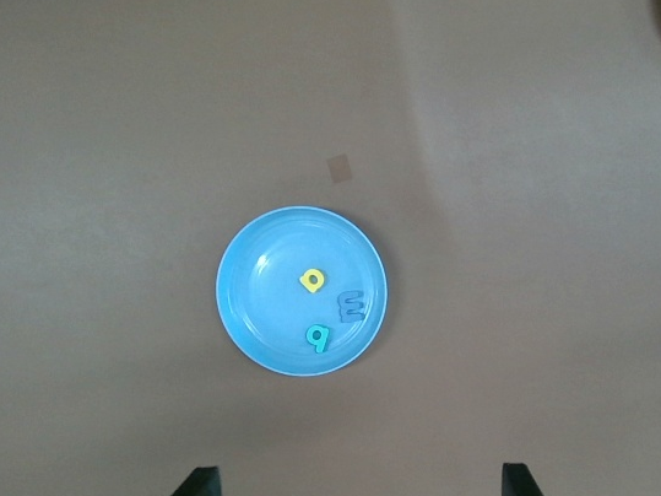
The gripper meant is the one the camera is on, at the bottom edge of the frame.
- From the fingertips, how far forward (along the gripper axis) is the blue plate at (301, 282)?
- 408 mm
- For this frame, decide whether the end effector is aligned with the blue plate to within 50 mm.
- no
